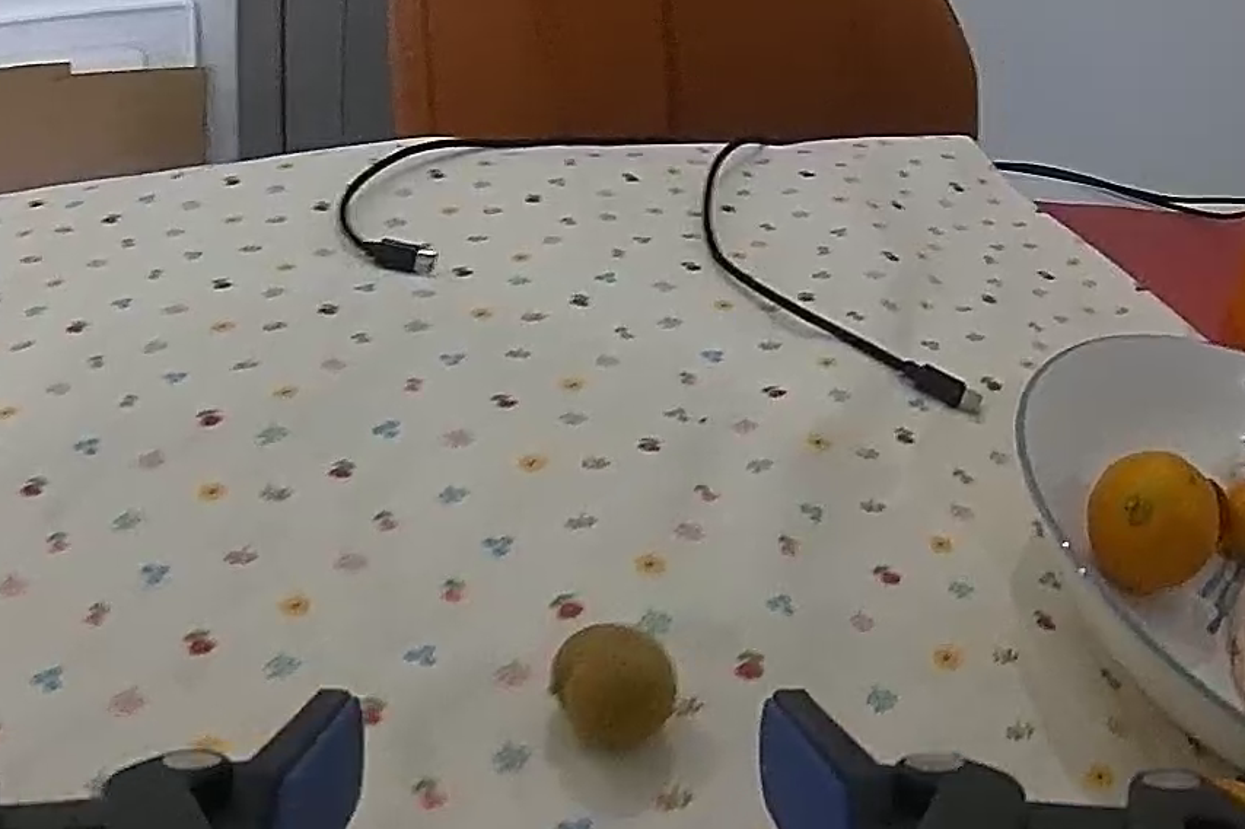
1. Does the yellow-green fruit fit in 1 centimeter of space side to side? True or false?
False
2. What's the distance from my viewpoint to the white plate? Measure in cm.
30.8
3. Can you tell how far the yellow-green fruit is from the camera? Measure in cm.
21.7
